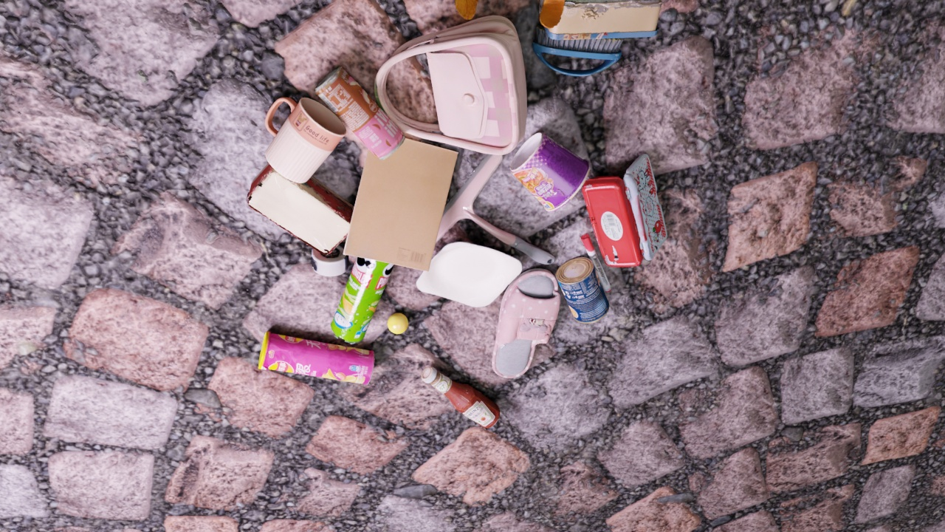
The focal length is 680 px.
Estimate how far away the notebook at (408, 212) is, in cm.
113.1
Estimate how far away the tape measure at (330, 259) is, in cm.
119.0
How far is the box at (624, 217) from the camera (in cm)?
124.5
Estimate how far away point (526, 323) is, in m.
1.328
